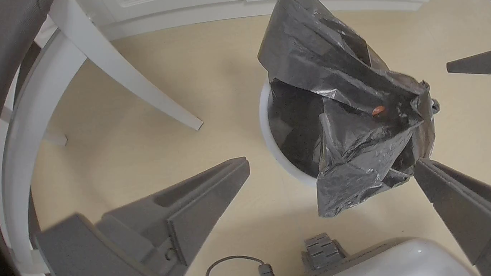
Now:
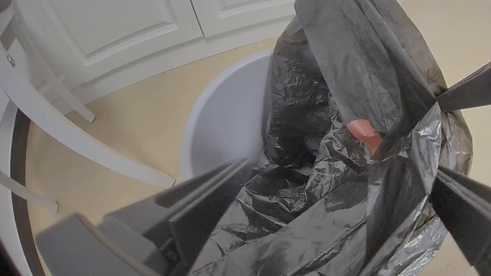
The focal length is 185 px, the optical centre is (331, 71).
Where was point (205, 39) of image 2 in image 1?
[245, 3]
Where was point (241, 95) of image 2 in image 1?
hidden
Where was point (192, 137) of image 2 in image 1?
[268, 98]
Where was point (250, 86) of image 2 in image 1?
hidden
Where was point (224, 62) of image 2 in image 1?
[257, 25]
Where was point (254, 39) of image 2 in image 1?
hidden
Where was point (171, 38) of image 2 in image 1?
out of view
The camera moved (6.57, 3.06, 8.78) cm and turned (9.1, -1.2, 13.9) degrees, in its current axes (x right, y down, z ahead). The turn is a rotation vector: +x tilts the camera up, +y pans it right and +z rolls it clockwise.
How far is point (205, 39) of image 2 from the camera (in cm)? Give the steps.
Same point in image 1: (245, 3)
Lens distortion: too large to triangulate
Depth ≈ 44.3 cm
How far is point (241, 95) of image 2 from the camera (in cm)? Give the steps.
Same point in image 1: hidden, so can't triangulate
Depth ≈ 21.8 cm
